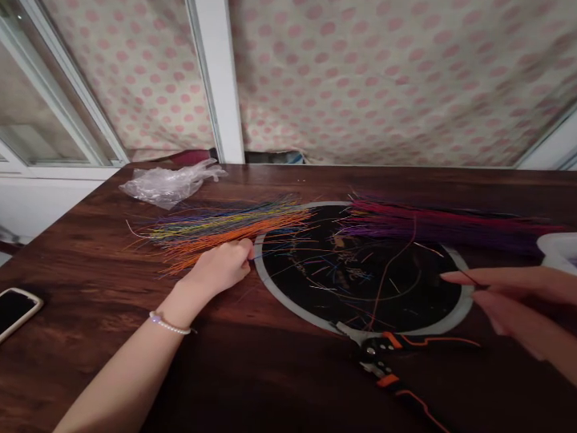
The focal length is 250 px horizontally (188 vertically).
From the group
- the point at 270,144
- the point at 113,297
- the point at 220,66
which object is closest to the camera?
the point at 113,297

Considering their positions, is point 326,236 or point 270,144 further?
point 270,144

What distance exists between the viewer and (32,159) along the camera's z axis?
2.281 feet

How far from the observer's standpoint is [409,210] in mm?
489

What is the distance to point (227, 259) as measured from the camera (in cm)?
32.1

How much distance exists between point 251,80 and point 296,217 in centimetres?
46.3

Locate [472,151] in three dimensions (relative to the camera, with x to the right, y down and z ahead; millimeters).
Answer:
(492, -241, 785)

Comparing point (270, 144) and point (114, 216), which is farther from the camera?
point (270, 144)

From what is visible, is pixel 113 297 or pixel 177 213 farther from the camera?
pixel 177 213

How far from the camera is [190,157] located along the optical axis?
83.9 centimetres

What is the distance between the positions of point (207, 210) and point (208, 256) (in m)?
0.21

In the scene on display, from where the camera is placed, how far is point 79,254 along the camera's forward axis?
391 millimetres

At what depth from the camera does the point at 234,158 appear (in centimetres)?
65.5

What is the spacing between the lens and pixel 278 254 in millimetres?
428

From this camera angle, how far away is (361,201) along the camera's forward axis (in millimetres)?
501

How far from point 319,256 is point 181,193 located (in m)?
0.33

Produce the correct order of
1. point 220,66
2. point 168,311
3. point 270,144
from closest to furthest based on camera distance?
point 168,311, point 220,66, point 270,144

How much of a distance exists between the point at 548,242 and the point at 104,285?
626mm

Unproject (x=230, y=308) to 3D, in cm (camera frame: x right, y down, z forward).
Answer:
(-8.1, 16.5, 34.9)

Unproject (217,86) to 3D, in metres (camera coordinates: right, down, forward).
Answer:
(-0.149, -0.366, 0.484)

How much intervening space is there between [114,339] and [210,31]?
66.7cm

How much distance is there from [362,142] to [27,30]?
87.4cm

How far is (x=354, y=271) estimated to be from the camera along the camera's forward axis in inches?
16.49
